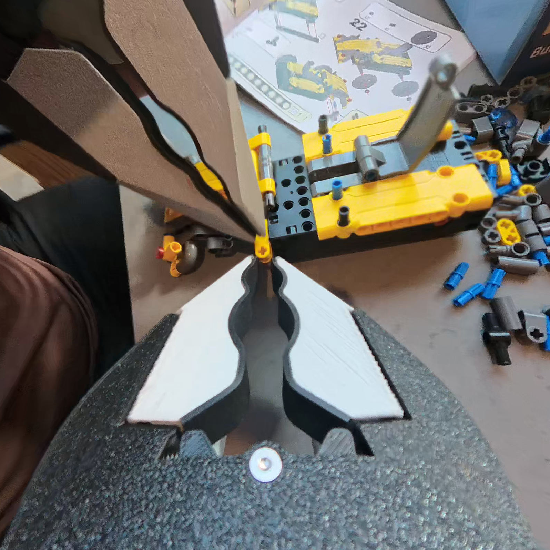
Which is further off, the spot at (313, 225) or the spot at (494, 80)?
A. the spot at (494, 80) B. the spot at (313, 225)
A.
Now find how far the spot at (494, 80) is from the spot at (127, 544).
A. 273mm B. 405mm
A.
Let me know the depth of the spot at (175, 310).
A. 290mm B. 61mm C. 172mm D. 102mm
C.
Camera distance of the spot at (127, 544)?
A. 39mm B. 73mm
A.
